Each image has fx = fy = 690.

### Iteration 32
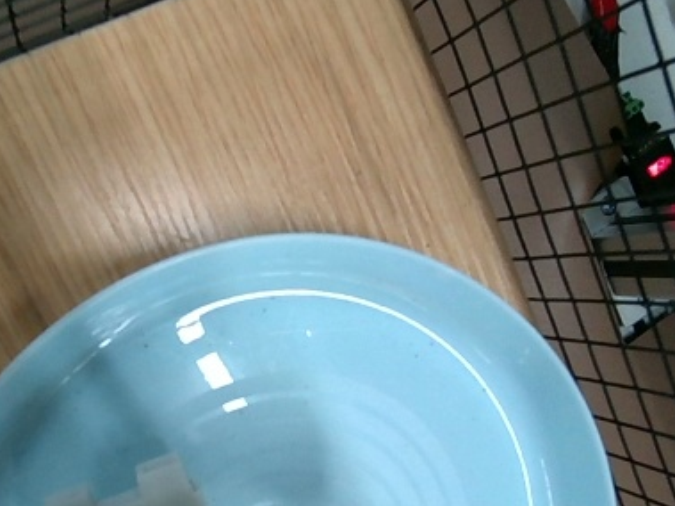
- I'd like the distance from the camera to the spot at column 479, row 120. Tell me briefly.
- 38.5 cm.
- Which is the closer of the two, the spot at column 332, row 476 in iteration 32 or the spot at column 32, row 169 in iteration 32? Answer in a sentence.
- The spot at column 32, row 169 in iteration 32 is closest.
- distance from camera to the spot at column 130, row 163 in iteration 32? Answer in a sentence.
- The spot at column 130, row 163 in iteration 32 sits about 17.3 cm away.

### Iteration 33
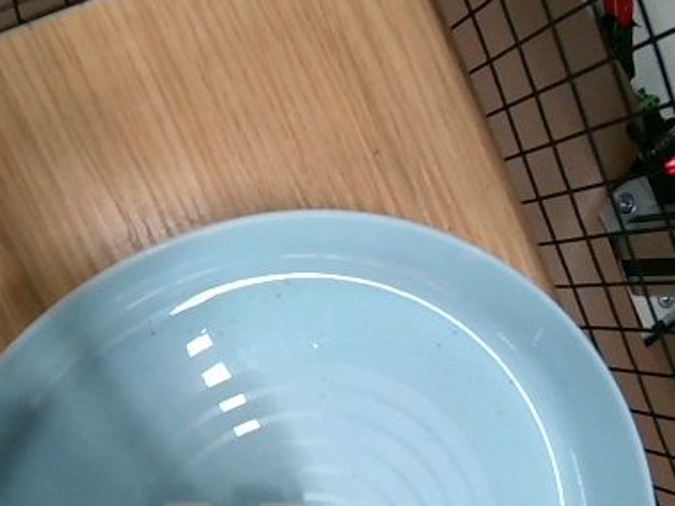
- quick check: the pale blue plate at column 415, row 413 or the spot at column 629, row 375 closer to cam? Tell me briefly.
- Going with the pale blue plate at column 415, row 413.
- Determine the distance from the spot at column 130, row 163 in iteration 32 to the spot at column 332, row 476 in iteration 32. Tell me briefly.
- approx 10.1 cm
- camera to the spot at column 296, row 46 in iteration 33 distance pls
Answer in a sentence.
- The camera is 17.9 cm from the spot at column 296, row 46 in iteration 33.
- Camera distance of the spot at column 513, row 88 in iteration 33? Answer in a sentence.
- It's 38.5 cm away.
